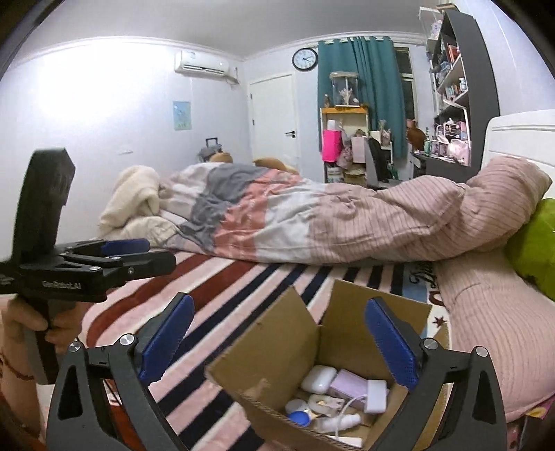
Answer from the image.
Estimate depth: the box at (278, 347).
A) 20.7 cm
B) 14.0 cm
A
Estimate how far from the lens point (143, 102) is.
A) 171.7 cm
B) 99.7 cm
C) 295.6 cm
A
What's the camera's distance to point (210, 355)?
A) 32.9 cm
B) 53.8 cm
A
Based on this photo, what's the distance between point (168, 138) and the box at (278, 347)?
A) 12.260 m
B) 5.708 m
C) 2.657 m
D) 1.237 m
C
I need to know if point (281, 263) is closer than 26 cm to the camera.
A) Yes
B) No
B
